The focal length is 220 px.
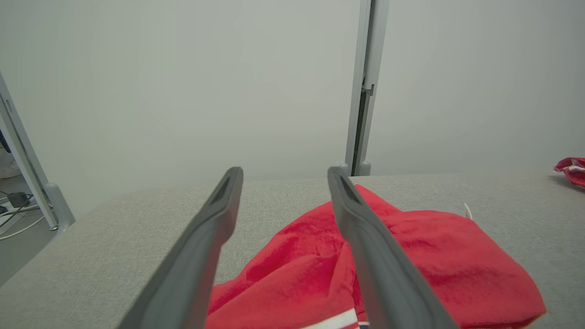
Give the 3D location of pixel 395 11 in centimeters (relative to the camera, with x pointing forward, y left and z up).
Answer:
(59.5, -27.9, 44.6)

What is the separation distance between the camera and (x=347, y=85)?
2.184 ft

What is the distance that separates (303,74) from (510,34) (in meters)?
0.652

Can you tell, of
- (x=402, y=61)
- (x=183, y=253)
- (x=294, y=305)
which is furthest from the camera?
(x=402, y=61)

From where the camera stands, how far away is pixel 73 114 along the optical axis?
0.619 meters

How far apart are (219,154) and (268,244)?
1.801ft

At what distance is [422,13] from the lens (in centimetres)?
60.0

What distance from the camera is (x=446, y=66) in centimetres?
66.8

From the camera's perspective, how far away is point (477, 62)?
0.669 m

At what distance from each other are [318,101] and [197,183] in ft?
1.605

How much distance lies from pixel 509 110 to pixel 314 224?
3.048 feet

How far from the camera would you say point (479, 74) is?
2.249 ft

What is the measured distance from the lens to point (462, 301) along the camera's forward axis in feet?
0.542

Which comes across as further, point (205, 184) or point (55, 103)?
point (55, 103)

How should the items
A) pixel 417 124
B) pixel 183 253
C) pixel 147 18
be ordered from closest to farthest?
pixel 183 253
pixel 147 18
pixel 417 124

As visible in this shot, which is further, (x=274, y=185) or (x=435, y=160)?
(x=435, y=160)

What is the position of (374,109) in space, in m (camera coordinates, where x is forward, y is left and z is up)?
(0.716, -0.264, 0.206)

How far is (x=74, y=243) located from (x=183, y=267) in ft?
1.238

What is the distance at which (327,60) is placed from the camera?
630mm

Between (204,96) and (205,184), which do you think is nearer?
(205,184)

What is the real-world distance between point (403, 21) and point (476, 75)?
31.3 centimetres

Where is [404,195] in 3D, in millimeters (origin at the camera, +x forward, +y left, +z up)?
(378, -190, -39)

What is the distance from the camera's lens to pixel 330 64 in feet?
2.084
